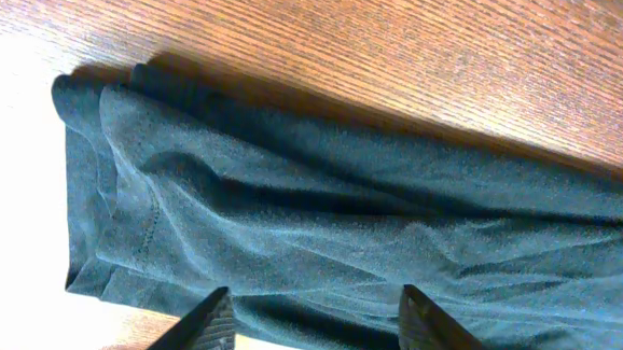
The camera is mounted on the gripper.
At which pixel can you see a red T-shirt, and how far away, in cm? Red T-shirt not visible.
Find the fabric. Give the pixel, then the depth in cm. [350, 223], 16 centimeters
